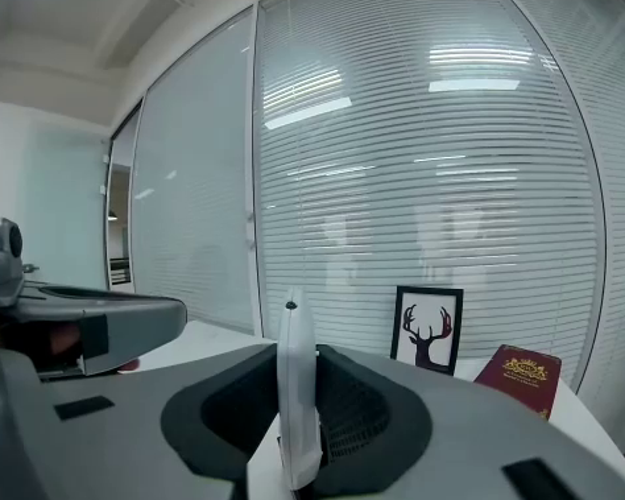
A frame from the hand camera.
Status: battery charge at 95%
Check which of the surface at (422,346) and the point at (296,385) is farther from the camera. surface at (422,346)
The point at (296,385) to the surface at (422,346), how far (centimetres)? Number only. 44.7
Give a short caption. Gripper holding a slim white object
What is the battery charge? The battery charge is 95%.
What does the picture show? A gripper holds a slim white object above a white table, with a framed deer picture and a dark red item with a gold crest in front of glass panels with blinds.
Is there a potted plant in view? No, there is no potted plant in view.
